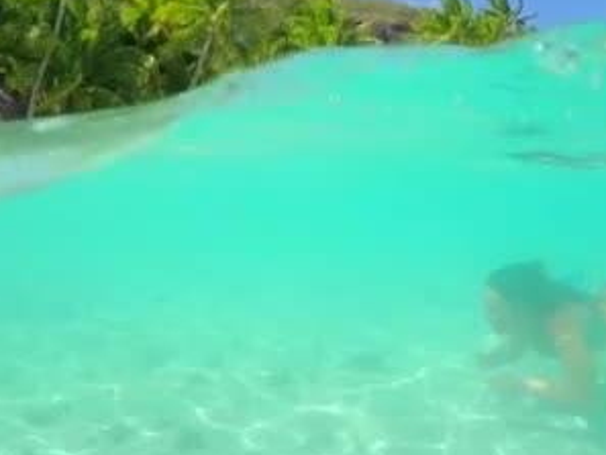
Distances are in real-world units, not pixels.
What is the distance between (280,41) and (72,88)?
11112 mm

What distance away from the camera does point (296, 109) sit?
1764cm

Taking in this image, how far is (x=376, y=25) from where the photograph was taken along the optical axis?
75.1 metres

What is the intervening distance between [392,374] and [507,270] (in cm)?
256

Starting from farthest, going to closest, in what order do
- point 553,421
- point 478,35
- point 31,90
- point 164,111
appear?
1. point 478,35
2. point 31,90
3. point 164,111
4. point 553,421

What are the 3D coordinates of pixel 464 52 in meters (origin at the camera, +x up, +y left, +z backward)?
(2.57, -2.36, -13.88)

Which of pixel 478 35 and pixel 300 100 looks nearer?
pixel 300 100

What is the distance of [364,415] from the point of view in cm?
906

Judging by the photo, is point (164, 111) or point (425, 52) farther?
point (164, 111)

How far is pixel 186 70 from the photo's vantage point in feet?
113

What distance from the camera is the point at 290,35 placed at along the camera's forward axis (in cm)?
3888

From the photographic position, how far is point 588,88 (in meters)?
14.6

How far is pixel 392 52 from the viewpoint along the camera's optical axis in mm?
14180

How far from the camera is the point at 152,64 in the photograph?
33.2 metres

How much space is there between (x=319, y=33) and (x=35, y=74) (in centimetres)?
1215

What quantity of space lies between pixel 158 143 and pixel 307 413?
466 inches

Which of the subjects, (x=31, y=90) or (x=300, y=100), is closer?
(x=300, y=100)

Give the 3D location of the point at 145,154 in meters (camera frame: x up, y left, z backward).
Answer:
(1.64, 3.49, -21.20)

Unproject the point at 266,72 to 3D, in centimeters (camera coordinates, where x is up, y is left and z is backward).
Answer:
(249, 59, -1527)

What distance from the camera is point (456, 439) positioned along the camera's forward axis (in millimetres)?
8397

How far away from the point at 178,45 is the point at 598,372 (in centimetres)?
2524

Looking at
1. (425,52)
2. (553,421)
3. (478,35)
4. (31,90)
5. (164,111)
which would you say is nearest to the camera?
(553,421)

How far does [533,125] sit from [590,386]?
995cm
